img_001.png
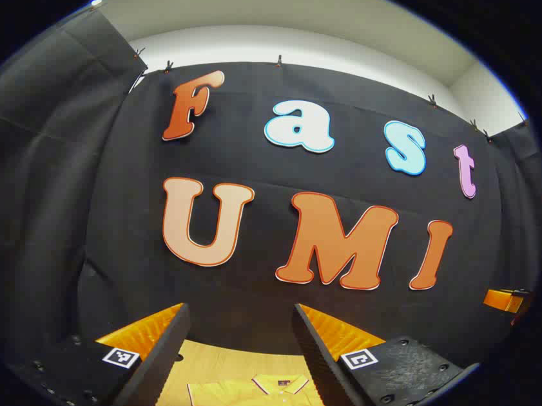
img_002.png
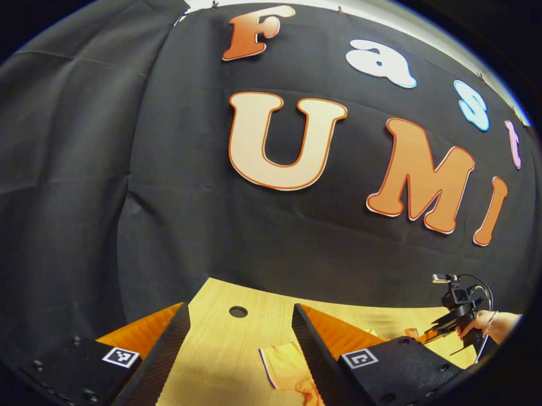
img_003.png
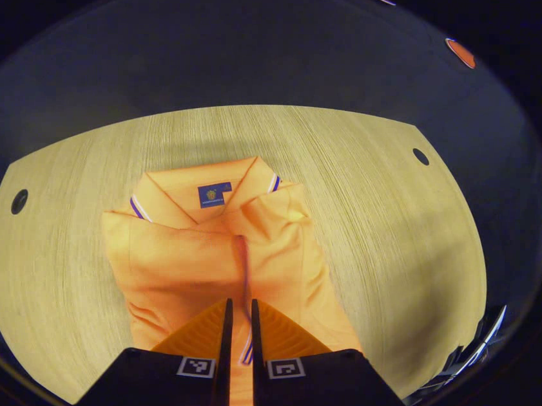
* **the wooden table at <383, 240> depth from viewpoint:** 25.7 centimeters
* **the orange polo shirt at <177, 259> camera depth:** 18.3 centimeters
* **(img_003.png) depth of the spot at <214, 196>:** 24.0 centimeters
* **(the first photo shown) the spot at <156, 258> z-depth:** 64.8 centimeters
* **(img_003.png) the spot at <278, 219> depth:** 22.2 centimeters
